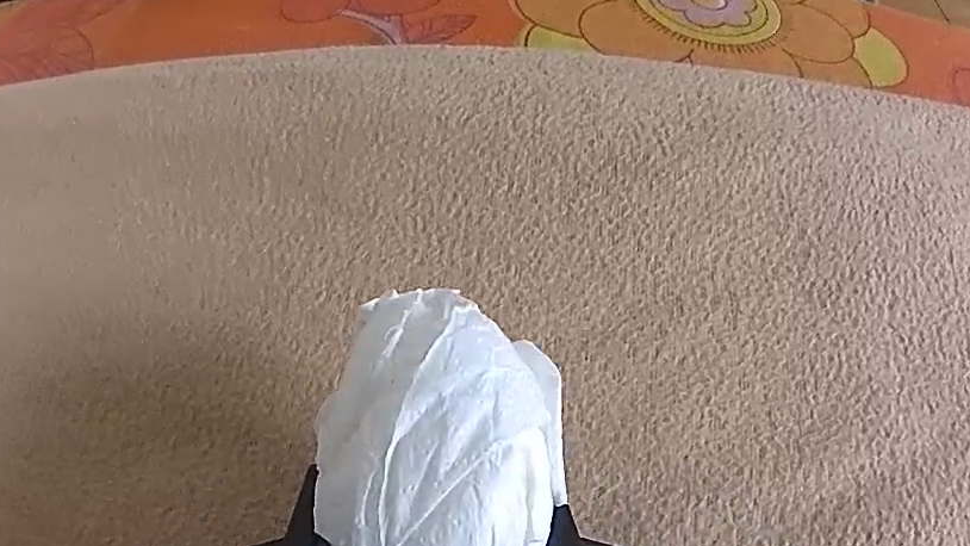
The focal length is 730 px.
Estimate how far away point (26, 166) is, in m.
0.20
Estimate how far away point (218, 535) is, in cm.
13.6
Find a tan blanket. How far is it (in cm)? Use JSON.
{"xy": [894, 378], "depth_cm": 14.2}
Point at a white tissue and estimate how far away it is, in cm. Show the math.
Location: (436, 438)
Edges: (314, 511), (551, 518)
Apparent size = sqrt((551 - 314)^2 + (518 - 511)^2) = 237 px
Physical size: about 3.3 cm
Depth = focal length * physical size / apparent size = 730 * 3.3 / 237 = 10.2 cm
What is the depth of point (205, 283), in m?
0.17
